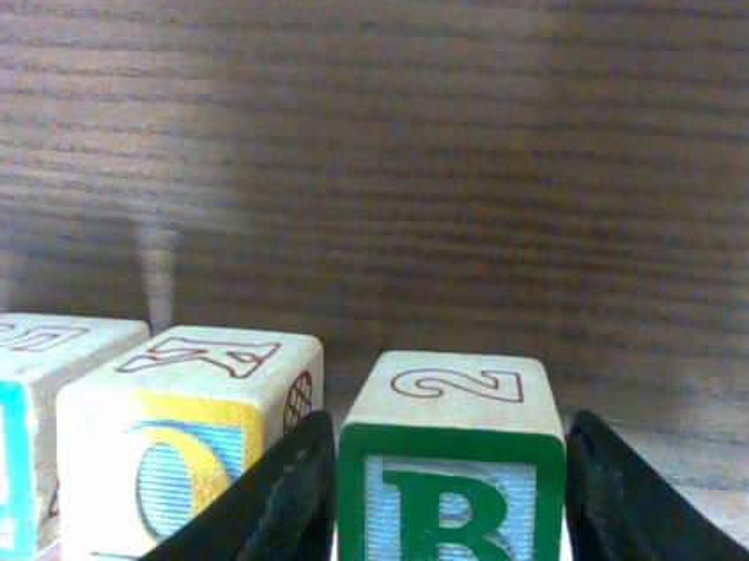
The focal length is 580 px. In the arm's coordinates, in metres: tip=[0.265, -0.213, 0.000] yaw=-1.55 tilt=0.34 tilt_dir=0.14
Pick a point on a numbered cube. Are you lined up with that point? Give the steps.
Numbered cube: pixel (174, 416)
Where the gripper would land: (438, 447)
Error right in the picture: about -0.035 m
Error up in the picture: about 0.012 m
Picture right, in the arm's axes = (cos(yaw), sin(yaw)) = (cos(-1.55), sin(-1.55)) = (0.021, -1.000)
Picture up, in the arm's axes = (-sin(yaw), cos(yaw)) = (1.000, 0.021)
Move = error right * picture right + error up * picture up = -0.035 * (0.021, -1.000) + 0.012 * (1.000, 0.021) = (0.011, 0.035) m
Target = tip + move = (0.265, -0.213) + (0.011, 0.035) = (0.276, -0.178) m
Length of the move = sqrt(0.011^2 + 0.035^2) = 0.037 m
Lined up (within 0.02 m)? 0.037 >= 0.02, so no
